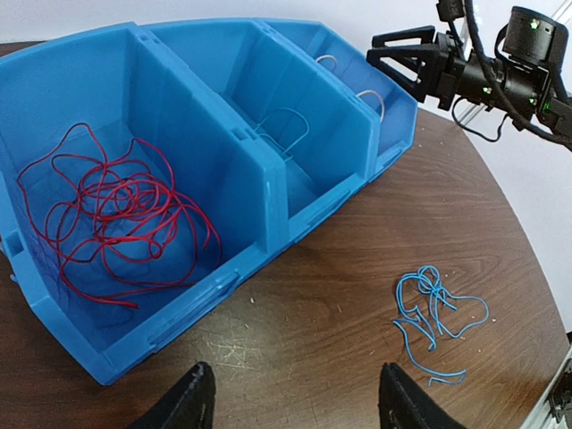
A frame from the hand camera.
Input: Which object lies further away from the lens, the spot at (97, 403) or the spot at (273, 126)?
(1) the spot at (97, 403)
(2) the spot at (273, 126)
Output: 2
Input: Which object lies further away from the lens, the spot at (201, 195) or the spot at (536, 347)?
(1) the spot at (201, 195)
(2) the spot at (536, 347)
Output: 2
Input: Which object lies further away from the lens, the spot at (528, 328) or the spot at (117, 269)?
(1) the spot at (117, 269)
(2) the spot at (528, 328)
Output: 2
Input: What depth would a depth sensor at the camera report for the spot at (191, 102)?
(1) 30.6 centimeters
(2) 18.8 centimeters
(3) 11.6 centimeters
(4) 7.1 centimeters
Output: 2
